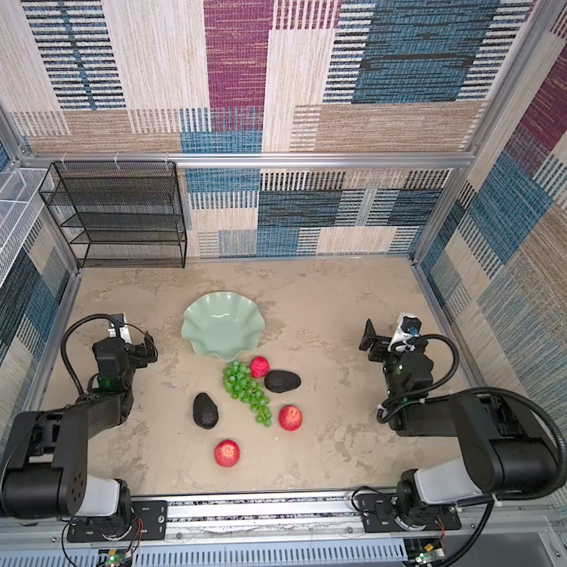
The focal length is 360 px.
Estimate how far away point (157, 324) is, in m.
1.07
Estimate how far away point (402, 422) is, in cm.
69.9
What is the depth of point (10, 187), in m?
0.89
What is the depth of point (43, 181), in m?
0.89
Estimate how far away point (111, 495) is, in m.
0.63
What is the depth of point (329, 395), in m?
0.93
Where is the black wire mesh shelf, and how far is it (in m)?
(111, 213), 1.126 m
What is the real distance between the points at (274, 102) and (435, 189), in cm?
56.4
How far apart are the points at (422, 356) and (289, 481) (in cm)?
39.8
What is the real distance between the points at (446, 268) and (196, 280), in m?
0.79
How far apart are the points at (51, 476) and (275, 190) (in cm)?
90.4
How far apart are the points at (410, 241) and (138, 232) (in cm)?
92.1
